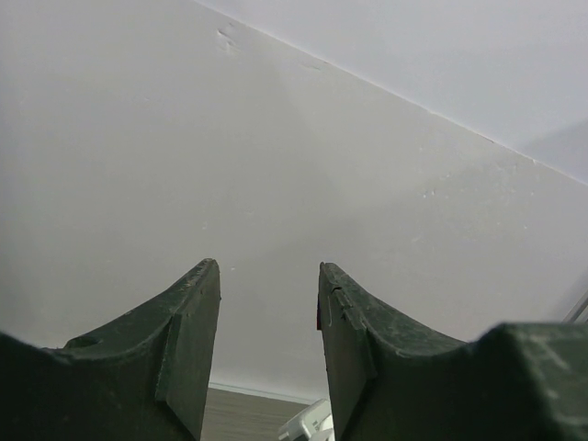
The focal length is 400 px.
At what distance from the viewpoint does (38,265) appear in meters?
0.583

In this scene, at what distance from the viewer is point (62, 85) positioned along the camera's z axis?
0.499 metres

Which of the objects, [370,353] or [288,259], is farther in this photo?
[288,259]

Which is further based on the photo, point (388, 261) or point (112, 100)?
point (388, 261)

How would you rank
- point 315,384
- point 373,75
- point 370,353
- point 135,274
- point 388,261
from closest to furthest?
point 370,353 → point 373,75 → point 135,274 → point 388,261 → point 315,384

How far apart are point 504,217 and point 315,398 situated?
49.9 cm

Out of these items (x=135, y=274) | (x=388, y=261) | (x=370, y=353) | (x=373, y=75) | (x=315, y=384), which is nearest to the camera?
(x=370, y=353)

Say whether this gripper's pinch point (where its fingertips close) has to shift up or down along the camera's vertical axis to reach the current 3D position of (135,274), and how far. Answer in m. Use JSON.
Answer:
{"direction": "down", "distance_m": 0.067}

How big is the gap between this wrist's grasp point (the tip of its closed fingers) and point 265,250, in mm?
506

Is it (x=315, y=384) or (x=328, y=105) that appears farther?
(x=315, y=384)

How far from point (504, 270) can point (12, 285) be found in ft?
2.806

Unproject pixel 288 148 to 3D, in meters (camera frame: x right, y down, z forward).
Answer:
(-0.010, -0.108, 0.594)

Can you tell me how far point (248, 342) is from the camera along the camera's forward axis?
0.717 metres

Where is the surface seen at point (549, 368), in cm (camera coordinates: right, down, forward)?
(2.1, 1.2, 3.3)

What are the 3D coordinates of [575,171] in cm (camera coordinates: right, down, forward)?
(49.1, -8.6, 71.2)

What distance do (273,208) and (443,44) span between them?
1.130ft

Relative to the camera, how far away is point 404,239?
69.9cm

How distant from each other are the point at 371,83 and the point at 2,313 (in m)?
0.673

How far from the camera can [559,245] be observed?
772 millimetres

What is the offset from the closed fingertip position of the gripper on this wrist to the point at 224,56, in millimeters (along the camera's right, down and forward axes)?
(-83, -238, 378)

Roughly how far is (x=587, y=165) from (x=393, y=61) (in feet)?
1.363

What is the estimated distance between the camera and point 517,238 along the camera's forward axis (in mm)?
746

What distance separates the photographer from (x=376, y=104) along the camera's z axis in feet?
1.956

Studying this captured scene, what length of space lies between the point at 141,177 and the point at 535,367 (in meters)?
0.589

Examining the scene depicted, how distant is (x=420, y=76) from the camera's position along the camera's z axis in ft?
1.947

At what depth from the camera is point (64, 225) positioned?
22.39 inches

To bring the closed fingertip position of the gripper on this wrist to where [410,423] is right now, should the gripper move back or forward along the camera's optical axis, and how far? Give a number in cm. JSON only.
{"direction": "back", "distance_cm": 9.0}
